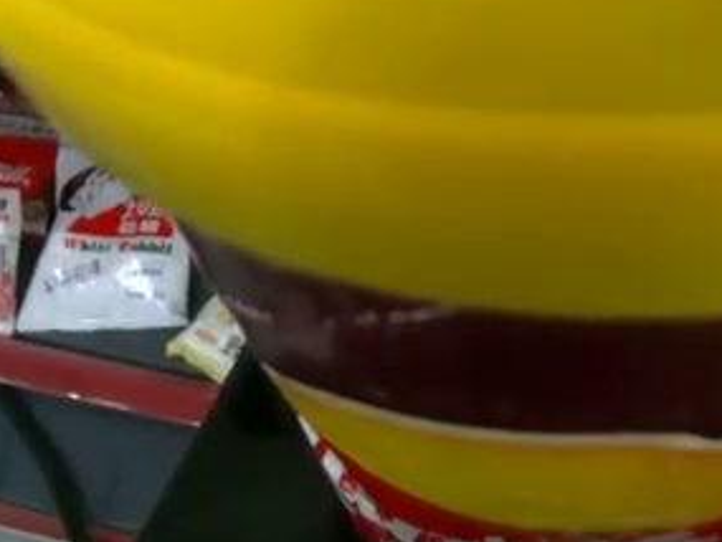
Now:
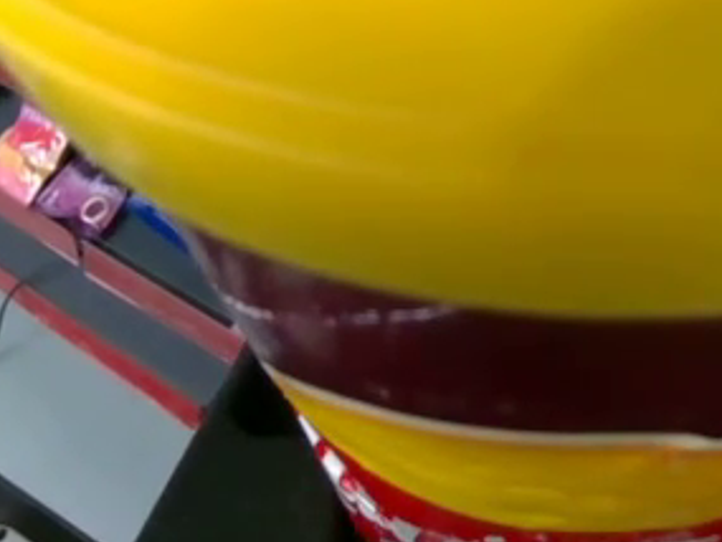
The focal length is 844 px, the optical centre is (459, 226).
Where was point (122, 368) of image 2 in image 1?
out of view
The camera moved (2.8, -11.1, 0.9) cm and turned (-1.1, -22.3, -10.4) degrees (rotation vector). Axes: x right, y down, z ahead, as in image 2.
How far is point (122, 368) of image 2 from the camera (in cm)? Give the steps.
Same point in image 1: out of view, so can't triangulate
Depth by eye ≈ 129.9 cm
